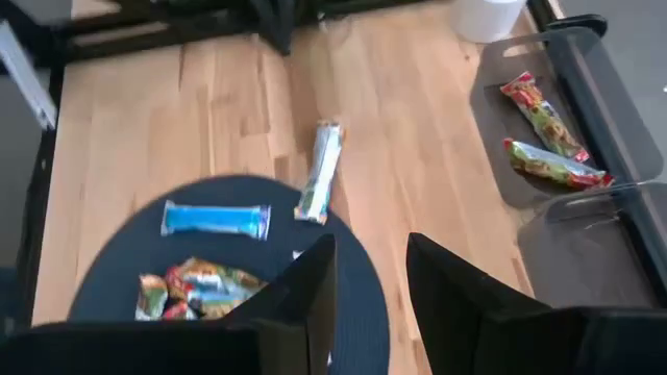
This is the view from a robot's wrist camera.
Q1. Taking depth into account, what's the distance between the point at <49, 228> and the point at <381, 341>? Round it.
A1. Approximately 46 cm.

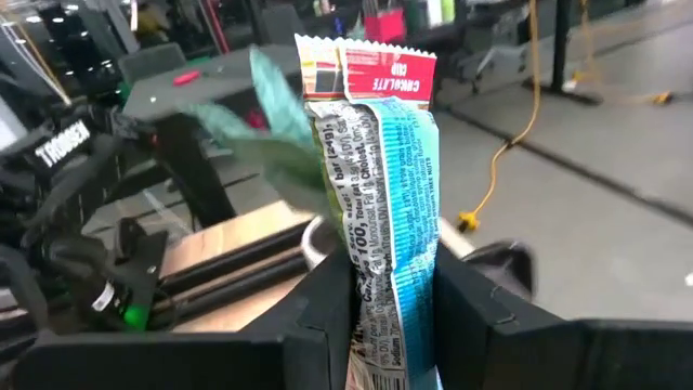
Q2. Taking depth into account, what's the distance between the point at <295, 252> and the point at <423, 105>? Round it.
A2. Approximately 35 cm.

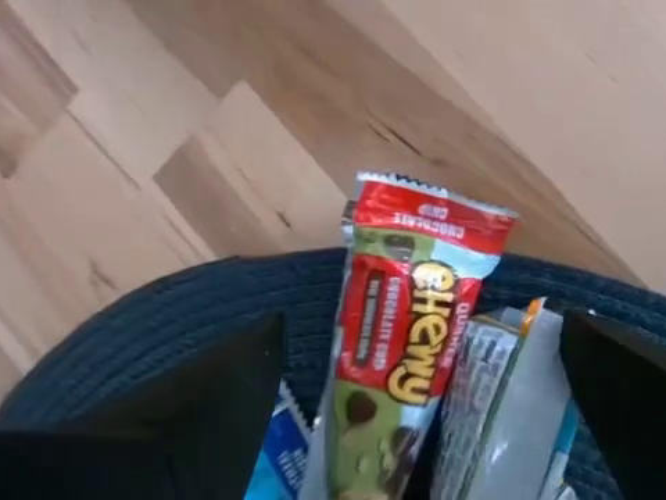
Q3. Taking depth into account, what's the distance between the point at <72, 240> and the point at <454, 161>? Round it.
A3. Approximately 13 cm.

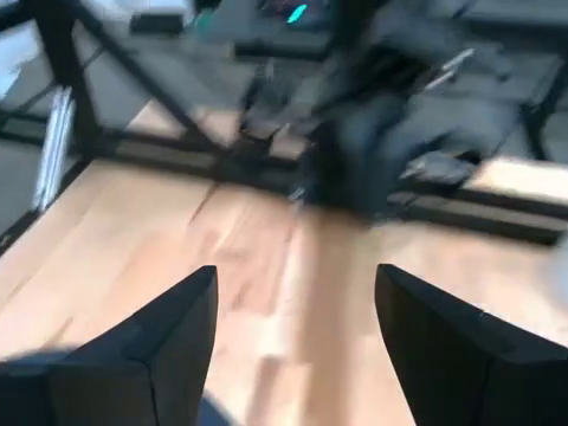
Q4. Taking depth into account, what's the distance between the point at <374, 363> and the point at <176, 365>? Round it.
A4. Approximately 33 cm.

